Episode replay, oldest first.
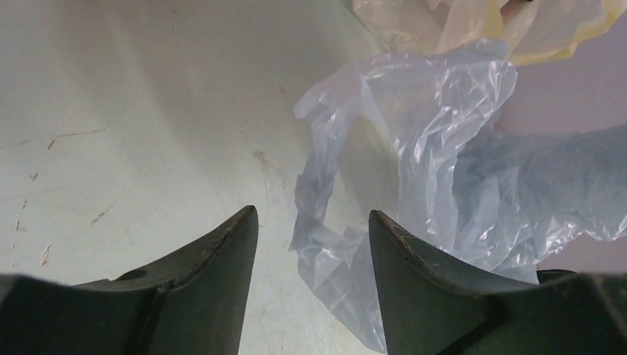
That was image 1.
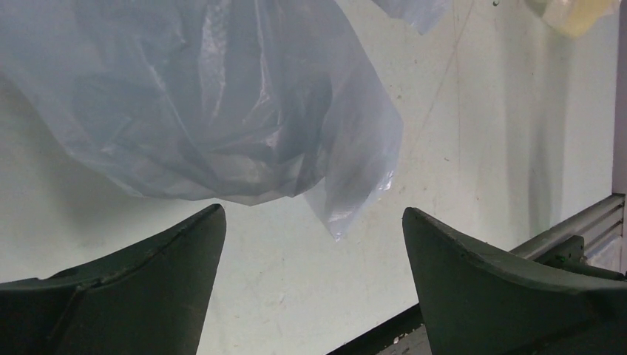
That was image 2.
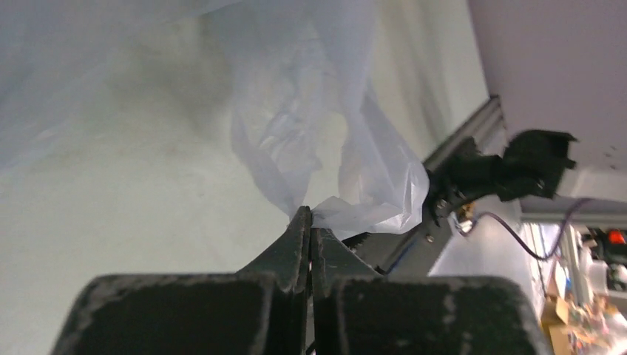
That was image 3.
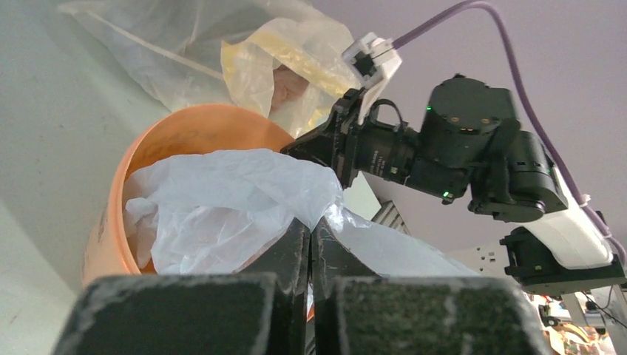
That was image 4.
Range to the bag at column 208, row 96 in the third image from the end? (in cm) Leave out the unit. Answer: 15.5
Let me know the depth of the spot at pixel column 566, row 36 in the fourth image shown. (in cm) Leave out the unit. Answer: 56.6
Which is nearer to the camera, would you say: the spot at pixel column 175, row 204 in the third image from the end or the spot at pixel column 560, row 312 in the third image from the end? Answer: spot at pixel column 560, row 312 in the third image from the end
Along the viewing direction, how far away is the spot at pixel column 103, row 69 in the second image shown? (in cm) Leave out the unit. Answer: 13.2
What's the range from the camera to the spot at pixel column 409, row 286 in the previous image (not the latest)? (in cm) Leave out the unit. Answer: 3.4
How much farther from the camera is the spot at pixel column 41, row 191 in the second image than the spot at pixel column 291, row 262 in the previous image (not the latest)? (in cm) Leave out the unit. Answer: 3.9
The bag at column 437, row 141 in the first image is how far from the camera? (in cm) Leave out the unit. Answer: 14.2
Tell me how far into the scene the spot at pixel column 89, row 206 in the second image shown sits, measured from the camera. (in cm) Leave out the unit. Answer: 13.4
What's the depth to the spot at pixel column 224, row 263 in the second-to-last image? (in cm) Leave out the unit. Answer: 24.0
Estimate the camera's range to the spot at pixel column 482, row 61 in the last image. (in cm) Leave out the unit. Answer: 65.8
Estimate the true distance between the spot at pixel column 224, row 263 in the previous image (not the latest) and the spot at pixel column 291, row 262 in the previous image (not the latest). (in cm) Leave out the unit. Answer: 17.2
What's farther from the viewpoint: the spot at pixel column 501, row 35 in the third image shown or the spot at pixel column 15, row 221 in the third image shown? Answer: spot at pixel column 501, row 35 in the third image shown
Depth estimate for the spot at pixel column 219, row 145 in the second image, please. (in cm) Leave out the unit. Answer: 15.9
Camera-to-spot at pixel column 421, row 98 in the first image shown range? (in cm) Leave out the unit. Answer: 14.2
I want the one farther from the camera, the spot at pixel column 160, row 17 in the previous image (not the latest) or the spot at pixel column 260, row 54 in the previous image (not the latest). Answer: spot at pixel column 260, row 54 in the previous image (not the latest)
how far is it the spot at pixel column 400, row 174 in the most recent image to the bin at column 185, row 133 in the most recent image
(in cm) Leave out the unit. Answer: 22.7
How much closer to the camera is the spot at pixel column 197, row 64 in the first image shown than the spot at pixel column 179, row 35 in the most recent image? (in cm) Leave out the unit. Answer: 24.0
